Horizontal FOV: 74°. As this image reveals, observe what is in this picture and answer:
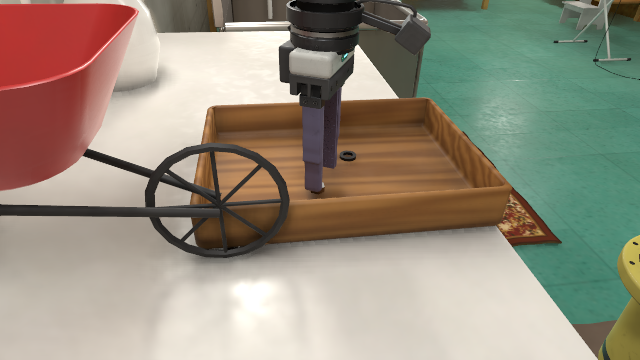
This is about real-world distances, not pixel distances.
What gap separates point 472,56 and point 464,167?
395.0 centimetres

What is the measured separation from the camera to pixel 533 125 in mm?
2815

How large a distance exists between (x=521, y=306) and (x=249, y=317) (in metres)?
0.23

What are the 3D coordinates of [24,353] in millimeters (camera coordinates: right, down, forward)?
(-221, 130, 317)

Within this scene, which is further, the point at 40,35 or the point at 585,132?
the point at 585,132

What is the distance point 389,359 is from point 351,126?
370mm

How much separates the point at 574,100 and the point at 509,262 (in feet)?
10.98

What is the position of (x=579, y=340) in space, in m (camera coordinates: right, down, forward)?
(0.206, 0.127, 0.336)

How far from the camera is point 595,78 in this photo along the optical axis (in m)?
3.61

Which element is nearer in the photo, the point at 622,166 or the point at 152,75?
the point at 152,75

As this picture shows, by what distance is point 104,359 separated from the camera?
31.4 cm

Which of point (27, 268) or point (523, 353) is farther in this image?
point (27, 268)

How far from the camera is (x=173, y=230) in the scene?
43.7 centimetres

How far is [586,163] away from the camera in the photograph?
7.911 ft

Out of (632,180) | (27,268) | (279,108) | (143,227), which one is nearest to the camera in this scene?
(27,268)

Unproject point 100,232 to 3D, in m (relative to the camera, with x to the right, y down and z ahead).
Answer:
(-0.224, 0.053, 0.432)

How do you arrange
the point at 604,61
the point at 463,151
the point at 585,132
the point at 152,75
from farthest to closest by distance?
the point at 604,61, the point at 585,132, the point at 152,75, the point at 463,151

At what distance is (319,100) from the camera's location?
0.39 meters

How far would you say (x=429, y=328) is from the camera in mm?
343

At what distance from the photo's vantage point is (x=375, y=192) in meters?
0.49

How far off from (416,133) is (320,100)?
0.870 feet

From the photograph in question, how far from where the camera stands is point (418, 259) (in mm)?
409

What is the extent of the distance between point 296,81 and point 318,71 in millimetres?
24
